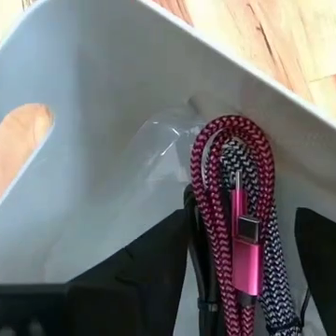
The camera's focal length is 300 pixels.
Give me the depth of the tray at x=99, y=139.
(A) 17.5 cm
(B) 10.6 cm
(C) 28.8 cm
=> A
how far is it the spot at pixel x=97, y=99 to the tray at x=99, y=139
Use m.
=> 0.023 m
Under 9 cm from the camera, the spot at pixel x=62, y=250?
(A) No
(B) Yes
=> A
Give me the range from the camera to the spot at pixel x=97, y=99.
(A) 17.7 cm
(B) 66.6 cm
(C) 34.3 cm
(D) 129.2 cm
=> A
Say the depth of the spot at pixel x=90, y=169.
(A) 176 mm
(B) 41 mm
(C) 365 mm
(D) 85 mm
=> A
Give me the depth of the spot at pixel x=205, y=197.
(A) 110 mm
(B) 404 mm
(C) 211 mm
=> A
